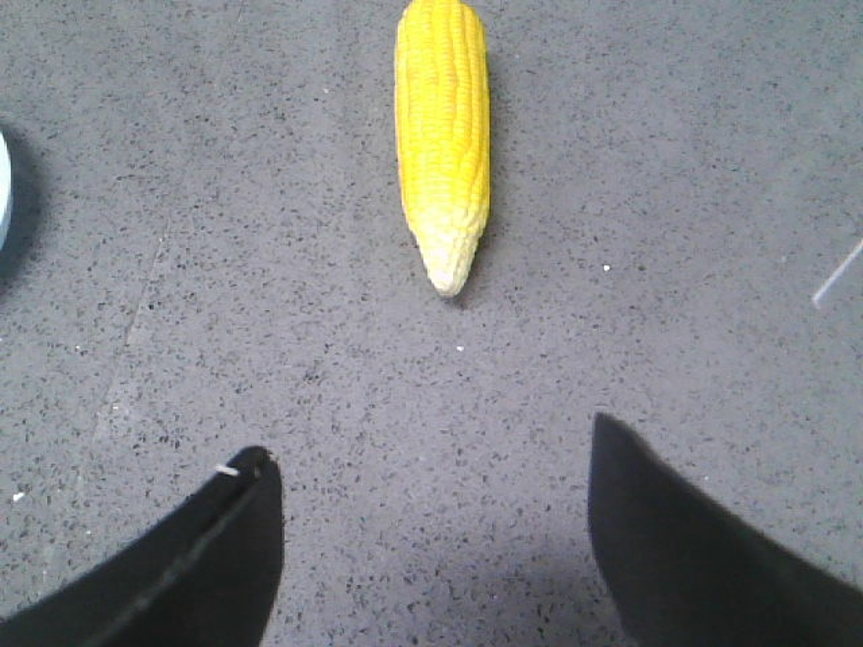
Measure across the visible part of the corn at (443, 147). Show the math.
Physical span ≈ 4.4 cm
Edges: (398, 148), (489, 147)
Apparent span = √((489 − 398)² + (148 − 147)²) = 91 px
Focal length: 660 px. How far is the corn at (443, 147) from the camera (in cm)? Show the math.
Distance from the camera = focal length × physical span ÷ apparent span = 660 × 4.4 ÷ 91 = 31.9 cm
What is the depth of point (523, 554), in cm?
25.6
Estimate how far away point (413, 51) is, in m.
0.34
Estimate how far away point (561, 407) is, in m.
0.29
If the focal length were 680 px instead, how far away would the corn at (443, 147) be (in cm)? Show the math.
Distance from the camera = focal length × physical span ÷ apparent span = 680 × 4.4 ÷ 91 = 32.9 cm
